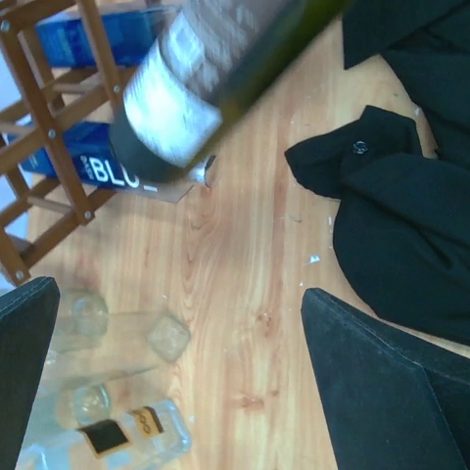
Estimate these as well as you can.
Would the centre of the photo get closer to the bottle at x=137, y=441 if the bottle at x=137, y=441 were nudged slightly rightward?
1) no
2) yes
2
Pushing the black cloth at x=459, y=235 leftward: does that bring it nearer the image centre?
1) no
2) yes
2
